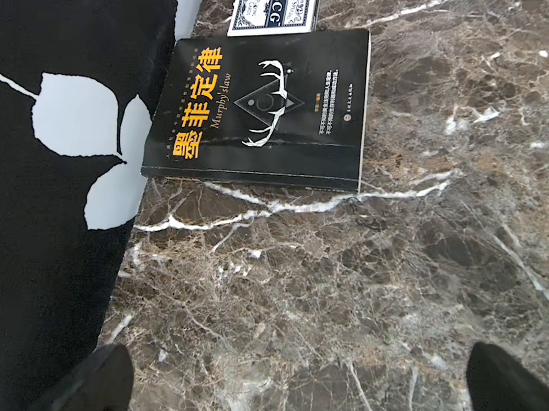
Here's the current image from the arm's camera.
What's the distance from my viewpoint to the black book near (x=260, y=111)?
1: 52.7 inches
2: 26.0 inches
3: 12.9 inches
3
The black book near (x=260, y=111) on the left side of the tool?
1: No
2: Yes
2
